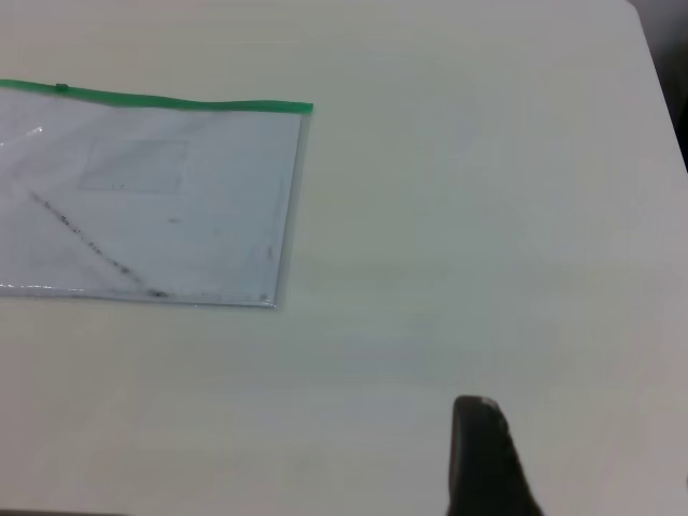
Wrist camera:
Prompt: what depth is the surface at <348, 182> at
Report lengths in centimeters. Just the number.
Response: 59.4

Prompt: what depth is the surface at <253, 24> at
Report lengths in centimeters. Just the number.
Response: 70.8

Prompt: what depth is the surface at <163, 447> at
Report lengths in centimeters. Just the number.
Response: 48.0

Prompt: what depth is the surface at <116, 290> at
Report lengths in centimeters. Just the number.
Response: 54.2

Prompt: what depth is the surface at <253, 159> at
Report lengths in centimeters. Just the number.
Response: 60.9

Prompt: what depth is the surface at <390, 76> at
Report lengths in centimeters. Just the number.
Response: 66.0

